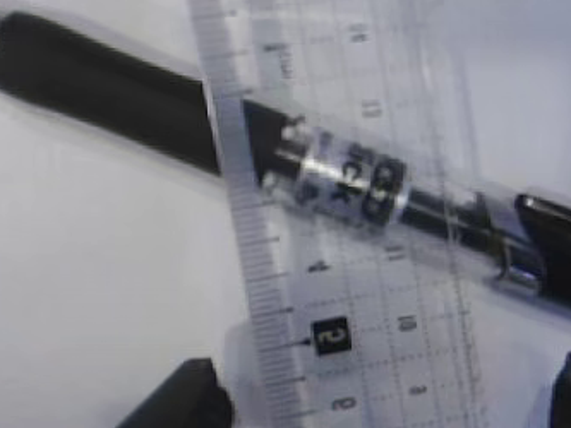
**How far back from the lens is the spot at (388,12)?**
Depth: 119mm.

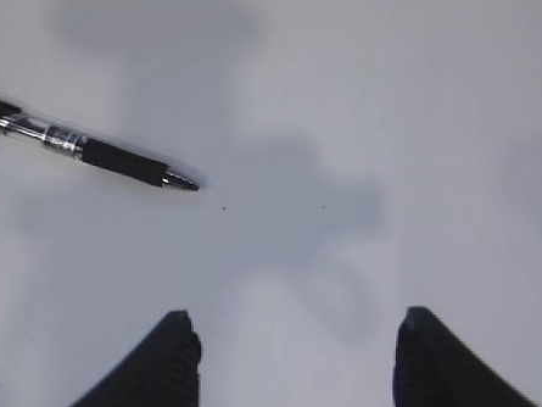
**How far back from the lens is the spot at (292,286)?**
Depth: 282mm.

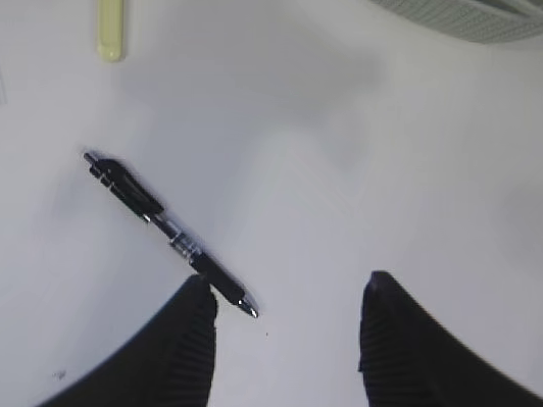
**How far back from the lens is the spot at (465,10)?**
Depth: 266mm.

